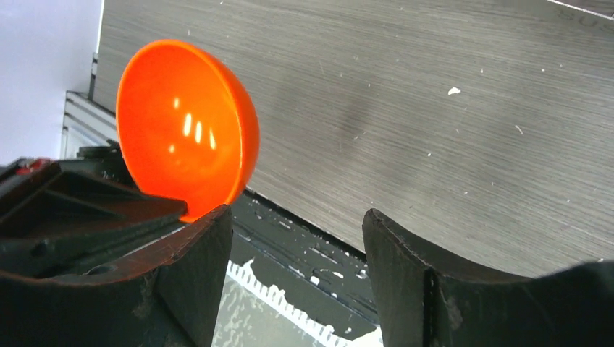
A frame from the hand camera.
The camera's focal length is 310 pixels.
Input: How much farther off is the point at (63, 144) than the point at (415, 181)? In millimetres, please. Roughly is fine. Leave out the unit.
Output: 329
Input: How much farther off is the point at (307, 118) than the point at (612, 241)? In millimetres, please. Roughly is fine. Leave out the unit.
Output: 121
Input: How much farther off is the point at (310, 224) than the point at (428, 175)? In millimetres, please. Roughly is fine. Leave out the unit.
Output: 76
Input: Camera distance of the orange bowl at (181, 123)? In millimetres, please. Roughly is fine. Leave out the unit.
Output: 224
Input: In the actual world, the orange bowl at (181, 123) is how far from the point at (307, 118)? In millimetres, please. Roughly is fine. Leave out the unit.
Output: 174
